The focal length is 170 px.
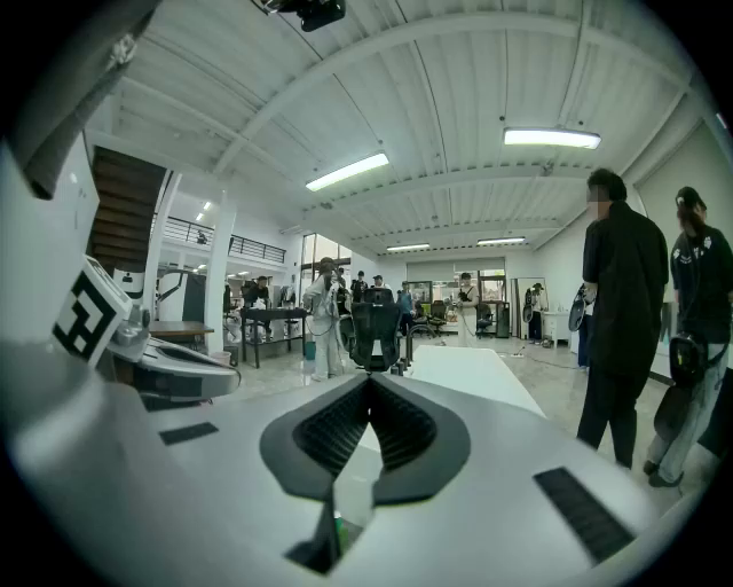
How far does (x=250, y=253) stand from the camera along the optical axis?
6968 millimetres

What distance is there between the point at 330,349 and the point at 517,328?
5314 millimetres

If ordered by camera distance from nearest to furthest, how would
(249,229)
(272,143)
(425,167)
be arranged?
(272,143) → (425,167) → (249,229)

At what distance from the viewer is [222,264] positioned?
2.11m

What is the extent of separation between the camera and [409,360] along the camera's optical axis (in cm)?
121.3

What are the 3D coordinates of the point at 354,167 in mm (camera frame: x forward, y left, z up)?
(1790, 156, 1436)

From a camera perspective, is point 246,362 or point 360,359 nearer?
point 360,359

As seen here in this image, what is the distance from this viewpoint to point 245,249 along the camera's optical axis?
6840 mm

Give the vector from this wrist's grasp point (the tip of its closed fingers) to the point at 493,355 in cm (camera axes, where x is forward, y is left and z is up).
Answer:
(117.7, -111.8, -53.4)

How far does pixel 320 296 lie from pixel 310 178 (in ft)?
6.20

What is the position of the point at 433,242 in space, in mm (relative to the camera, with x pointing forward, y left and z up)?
(4679, -1879, 1355)

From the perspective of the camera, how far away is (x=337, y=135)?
5.312 feet

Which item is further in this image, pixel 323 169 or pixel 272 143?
pixel 323 169

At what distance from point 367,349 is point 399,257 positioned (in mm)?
4102

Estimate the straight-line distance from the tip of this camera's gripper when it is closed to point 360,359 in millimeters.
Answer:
1780

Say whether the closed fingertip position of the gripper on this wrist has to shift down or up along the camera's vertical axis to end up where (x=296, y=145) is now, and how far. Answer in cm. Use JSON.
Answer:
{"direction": "up", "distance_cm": 187.2}

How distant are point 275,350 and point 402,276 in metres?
4.00

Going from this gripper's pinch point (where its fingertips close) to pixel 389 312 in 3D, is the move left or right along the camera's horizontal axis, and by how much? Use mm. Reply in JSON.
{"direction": "right", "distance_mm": 228}

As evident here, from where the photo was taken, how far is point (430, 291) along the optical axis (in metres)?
5.01

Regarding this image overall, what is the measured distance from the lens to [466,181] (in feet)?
6.60

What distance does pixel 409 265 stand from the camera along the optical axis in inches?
209.80

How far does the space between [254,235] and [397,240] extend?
6.57 meters

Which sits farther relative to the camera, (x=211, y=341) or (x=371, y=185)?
(x=371, y=185)

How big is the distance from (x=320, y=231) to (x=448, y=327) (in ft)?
14.78

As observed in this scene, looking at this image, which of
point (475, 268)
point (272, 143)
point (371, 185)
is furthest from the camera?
point (475, 268)

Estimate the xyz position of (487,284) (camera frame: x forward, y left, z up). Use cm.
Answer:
(451.7, -352.9, 14.6)

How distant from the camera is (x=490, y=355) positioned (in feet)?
4.26
